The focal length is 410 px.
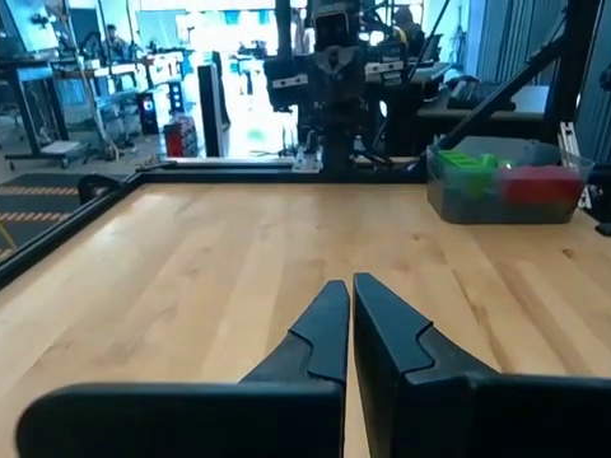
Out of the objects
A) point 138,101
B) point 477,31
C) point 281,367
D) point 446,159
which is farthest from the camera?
point 138,101

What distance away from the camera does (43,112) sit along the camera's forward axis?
453.0 centimetres

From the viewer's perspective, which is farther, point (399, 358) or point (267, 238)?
point (267, 238)

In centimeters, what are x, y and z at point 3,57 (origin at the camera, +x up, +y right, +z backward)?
(156.8, -276.9, -372.6)

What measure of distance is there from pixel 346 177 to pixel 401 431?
69.4cm

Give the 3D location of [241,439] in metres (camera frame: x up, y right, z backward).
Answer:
(-0.019, -0.006, -0.036)

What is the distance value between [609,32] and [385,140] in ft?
8.648

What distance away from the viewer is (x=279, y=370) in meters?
0.062

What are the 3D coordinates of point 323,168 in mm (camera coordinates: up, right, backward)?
(109, 33, -748)

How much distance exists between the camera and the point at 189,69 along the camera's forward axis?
14.912 ft

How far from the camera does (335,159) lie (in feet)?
2.427

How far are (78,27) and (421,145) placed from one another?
14.289 ft

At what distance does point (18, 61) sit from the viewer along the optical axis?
12.285ft

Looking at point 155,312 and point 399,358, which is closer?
point 399,358

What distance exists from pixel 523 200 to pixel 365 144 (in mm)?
307

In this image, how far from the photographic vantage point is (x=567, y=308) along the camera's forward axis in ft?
1.274

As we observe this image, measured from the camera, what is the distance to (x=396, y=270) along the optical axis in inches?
18.13

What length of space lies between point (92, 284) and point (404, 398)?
459mm

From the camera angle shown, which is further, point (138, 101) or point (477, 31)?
point (138, 101)

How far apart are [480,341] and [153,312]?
299 millimetres

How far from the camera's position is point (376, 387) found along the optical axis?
0.253 feet

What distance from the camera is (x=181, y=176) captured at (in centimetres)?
77.5

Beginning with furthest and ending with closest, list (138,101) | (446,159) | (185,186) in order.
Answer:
(138,101) > (185,186) > (446,159)
